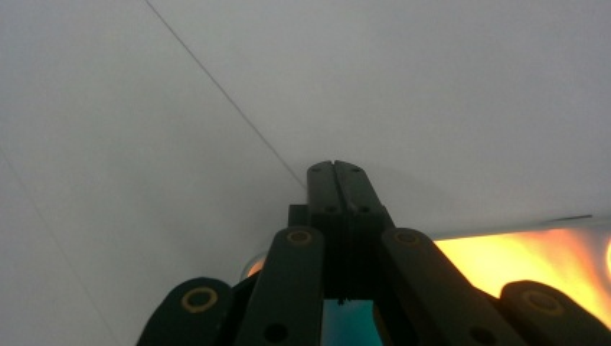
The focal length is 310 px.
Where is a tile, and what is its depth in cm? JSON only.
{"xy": [162, 188], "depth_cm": 12.2}
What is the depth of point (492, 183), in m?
0.103
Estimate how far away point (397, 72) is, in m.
0.114
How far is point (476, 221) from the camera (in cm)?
10.3
